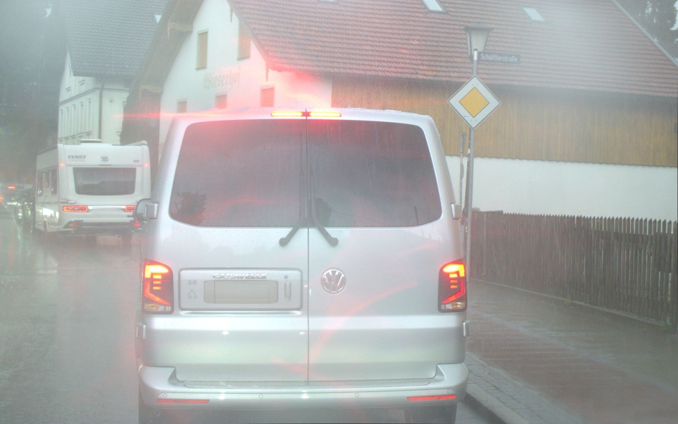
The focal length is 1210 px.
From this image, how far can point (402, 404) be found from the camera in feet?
20.7

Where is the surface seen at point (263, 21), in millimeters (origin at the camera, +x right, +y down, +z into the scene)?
(-2161, -5486, 35979)

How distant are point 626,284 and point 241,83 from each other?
90.8 ft

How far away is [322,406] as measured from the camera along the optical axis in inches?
245

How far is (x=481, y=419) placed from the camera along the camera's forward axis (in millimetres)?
6240

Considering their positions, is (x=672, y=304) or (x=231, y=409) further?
(x=672, y=304)

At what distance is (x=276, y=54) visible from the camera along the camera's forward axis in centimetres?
3434

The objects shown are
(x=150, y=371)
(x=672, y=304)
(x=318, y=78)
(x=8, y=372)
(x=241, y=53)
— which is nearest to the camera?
(x=150, y=371)

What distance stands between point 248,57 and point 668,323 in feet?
92.7

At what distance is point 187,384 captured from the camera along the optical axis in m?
6.19

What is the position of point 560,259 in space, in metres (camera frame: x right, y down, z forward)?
(2.81, 0.65, 15.16)

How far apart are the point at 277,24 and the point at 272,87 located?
2.04 metres

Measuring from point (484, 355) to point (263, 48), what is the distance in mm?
32142

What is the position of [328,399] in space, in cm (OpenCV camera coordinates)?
(-4, 98, 625)

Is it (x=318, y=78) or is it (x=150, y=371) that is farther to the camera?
(x=318, y=78)

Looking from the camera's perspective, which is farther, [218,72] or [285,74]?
[218,72]

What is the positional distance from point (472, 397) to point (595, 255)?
795 cm

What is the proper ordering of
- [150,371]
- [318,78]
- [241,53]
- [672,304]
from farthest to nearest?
[241,53] → [318,78] → [672,304] → [150,371]

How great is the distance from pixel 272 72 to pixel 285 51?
2647 mm

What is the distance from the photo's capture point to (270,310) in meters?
6.31

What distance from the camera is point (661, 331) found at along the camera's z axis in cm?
1208

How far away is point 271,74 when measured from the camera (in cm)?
3729

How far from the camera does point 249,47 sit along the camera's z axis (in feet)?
128
